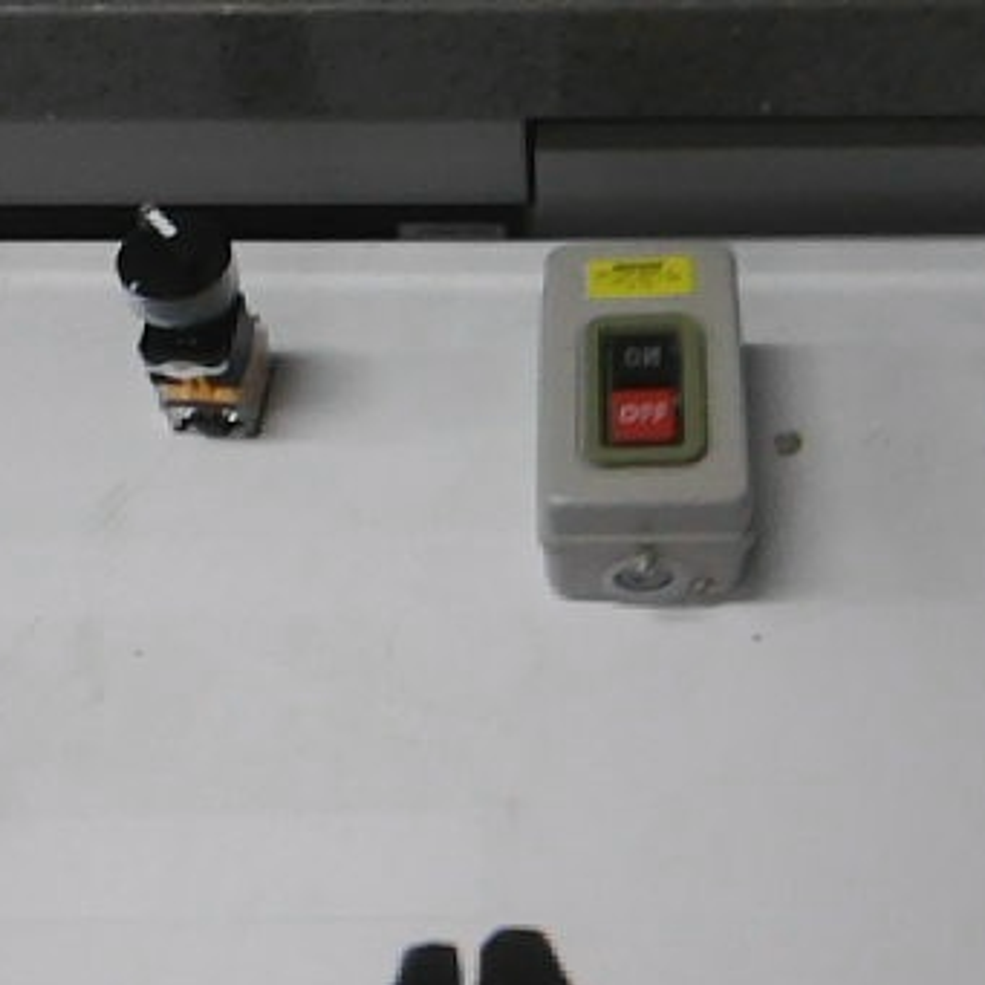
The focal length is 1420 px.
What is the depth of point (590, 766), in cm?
39.1
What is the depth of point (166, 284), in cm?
41.0
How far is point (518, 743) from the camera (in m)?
0.396
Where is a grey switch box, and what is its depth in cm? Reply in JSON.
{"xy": [642, 440], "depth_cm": 38.2}
